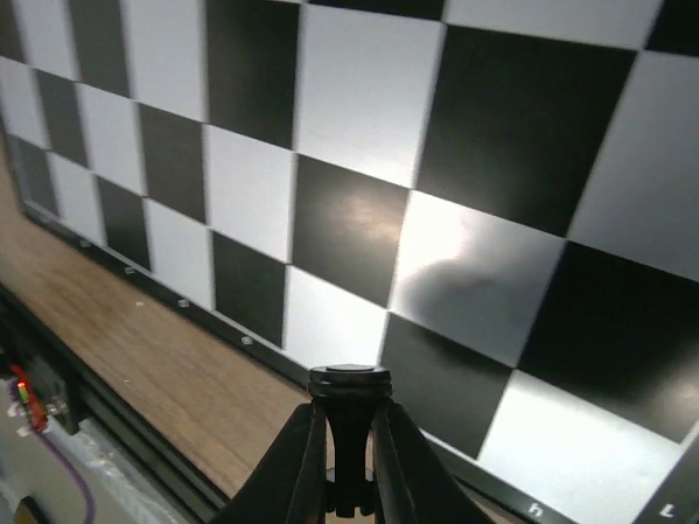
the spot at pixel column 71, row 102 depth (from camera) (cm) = 15.7
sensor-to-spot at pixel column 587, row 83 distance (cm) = 7.3
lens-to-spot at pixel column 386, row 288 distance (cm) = 11.0
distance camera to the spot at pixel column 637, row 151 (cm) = 7.2
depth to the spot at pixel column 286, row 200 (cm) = 11.7
